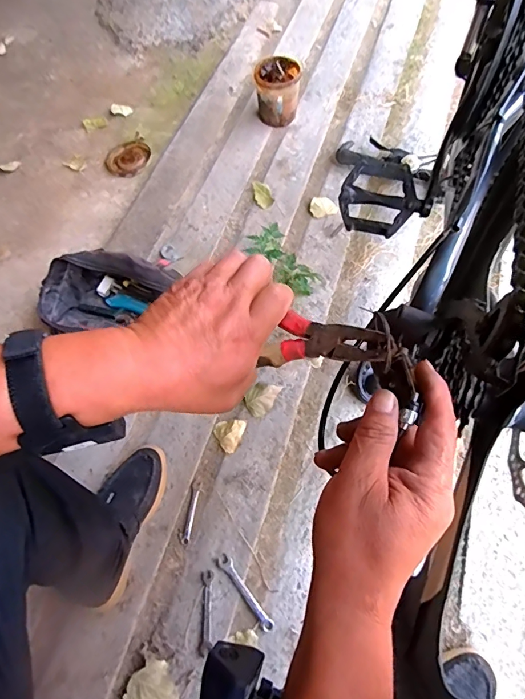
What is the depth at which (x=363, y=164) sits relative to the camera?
0.485 metres

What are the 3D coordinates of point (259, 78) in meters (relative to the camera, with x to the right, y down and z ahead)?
(-0.008, -0.710, 1.129)

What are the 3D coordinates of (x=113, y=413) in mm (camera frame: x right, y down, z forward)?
(-101, 43, 292)

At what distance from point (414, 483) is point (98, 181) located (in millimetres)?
1219

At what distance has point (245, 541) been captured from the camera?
29.59 inches

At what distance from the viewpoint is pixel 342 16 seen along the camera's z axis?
1427mm

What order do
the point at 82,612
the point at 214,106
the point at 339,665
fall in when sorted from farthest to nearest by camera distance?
the point at 214,106, the point at 82,612, the point at 339,665

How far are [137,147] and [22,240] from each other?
1.342 ft

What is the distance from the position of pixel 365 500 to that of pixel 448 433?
65 millimetres

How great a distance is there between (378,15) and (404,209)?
4.393 ft

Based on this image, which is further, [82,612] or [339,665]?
[82,612]

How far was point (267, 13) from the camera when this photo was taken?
1.442 meters

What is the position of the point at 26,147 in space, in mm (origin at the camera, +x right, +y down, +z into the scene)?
(-691, -591, 1261)

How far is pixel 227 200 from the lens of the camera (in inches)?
44.03

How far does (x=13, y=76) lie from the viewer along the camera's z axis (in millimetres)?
1392

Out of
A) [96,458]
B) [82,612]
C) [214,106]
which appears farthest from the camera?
[214,106]

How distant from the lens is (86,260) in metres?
0.893

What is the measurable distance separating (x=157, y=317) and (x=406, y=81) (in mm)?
1347

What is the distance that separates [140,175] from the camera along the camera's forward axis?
1.184 meters

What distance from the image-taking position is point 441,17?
1.409 m

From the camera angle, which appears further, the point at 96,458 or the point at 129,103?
the point at 129,103

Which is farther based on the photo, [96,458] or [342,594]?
[96,458]

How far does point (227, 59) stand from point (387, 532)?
5.000 ft
